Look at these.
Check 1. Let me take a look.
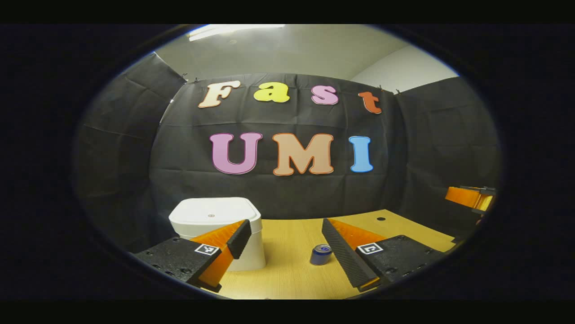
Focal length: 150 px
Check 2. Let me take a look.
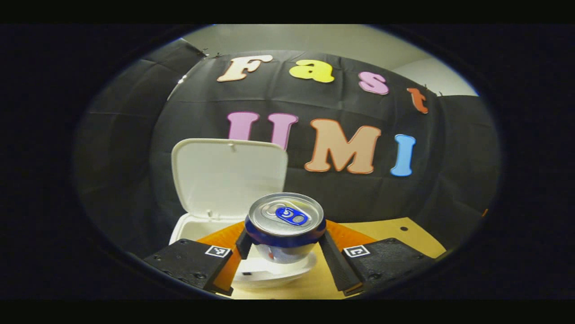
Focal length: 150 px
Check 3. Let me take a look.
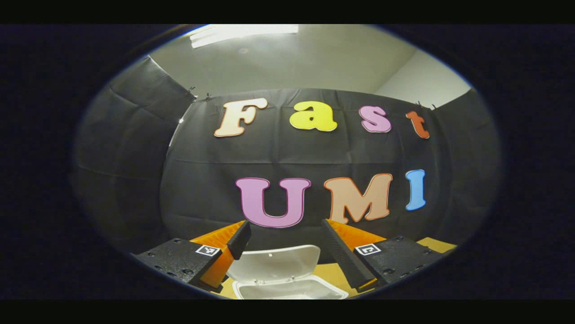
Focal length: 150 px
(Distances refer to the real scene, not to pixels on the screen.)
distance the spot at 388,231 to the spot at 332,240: 28 in.
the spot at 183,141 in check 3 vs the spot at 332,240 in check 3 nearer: The spot at 332,240 in check 3.
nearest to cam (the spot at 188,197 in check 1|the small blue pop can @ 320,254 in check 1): The small blue pop can @ 320,254 in check 1.
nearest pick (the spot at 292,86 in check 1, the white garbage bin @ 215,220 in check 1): The white garbage bin @ 215,220 in check 1.
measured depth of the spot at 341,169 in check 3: 23 in.
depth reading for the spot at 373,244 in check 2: 3 in.
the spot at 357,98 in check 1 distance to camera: 31 in.
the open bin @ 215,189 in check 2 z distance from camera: 9 in.
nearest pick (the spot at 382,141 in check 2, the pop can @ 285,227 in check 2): The pop can @ 285,227 in check 2.
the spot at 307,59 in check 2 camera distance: 21 in.
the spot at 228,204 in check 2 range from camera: 10 in.
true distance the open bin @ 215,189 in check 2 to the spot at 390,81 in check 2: 38 in.
